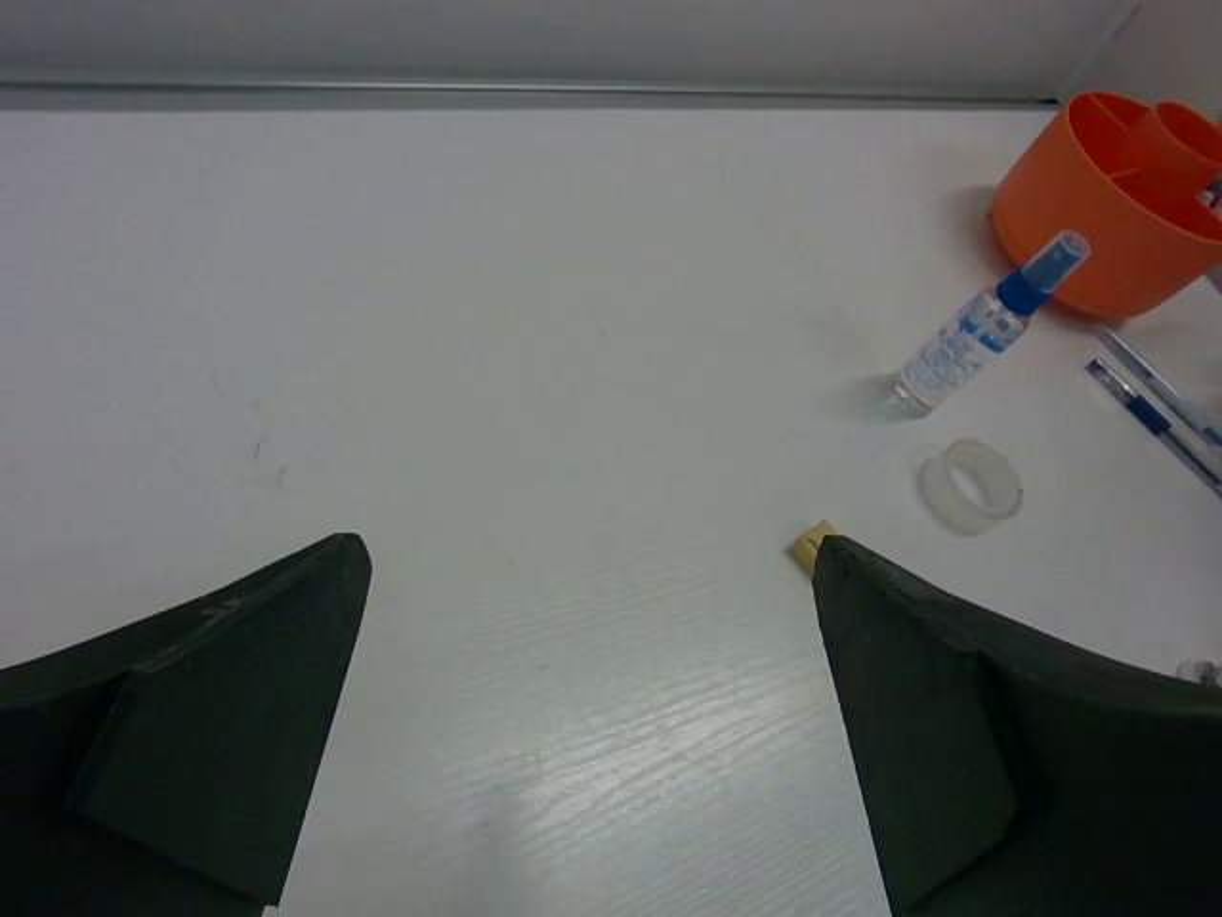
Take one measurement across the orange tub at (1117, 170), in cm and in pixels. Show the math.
Real span ≈ 15.6 cm
Edges: (1106, 94), (1106, 318)
Span in the image = 318 - 94 = 224 px
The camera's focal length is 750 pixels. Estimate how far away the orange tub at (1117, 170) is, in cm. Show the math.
Distance = focal length · real span / span in the image = 750 · 15.6 / 224 = 52.2 cm
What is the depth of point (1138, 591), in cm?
42.3
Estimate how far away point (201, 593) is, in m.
0.279
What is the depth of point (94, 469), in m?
0.290
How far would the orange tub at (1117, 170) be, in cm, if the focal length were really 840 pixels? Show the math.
Distance = focal length · real span / span in the image = 840 · 15.6 / 224 = 58.5 cm
